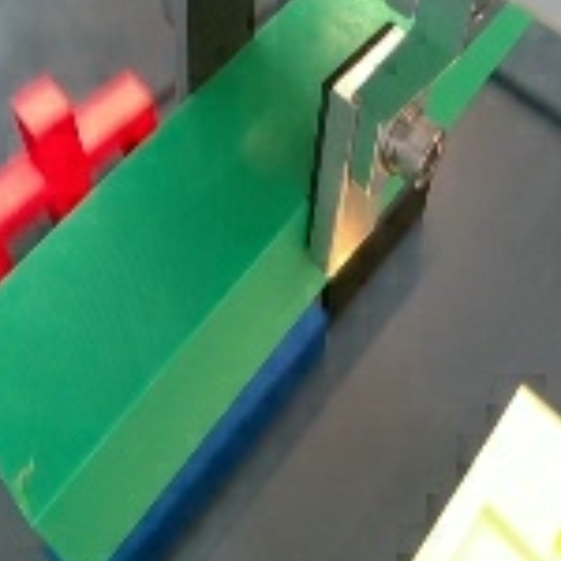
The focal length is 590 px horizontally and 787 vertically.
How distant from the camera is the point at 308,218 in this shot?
5.09 inches

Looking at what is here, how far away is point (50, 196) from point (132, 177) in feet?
1.018

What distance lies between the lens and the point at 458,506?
1.031ft

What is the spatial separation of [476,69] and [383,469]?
9.50 inches

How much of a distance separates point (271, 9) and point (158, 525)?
408 mm

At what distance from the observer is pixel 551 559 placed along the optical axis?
0.313m

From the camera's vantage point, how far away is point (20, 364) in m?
0.104

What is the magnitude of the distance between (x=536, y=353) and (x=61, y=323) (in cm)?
38.3

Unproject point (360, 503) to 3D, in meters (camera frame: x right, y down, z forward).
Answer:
(0.049, 0.104, 0.368)

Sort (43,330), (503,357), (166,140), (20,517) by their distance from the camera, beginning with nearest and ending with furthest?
(43,330) < (166,140) < (20,517) < (503,357)

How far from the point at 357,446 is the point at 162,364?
0.295 metres

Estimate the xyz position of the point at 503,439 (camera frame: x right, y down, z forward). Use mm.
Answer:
(122, 66, 332)

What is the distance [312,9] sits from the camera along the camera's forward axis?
0.154m

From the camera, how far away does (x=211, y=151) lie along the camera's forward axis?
130mm

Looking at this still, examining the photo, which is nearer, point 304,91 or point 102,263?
point 102,263

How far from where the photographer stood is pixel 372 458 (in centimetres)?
38.2

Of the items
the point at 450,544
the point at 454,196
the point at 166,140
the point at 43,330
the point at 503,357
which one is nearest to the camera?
the point at 43,330

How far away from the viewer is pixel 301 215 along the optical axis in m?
0.127

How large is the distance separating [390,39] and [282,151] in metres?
0.031

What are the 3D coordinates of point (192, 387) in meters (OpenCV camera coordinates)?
(-0.018, 0.016, 0.120)

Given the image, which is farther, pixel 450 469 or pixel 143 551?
pixel 450 469

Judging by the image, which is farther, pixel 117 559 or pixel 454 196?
pixel 454 196

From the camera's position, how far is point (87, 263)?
0.377ft
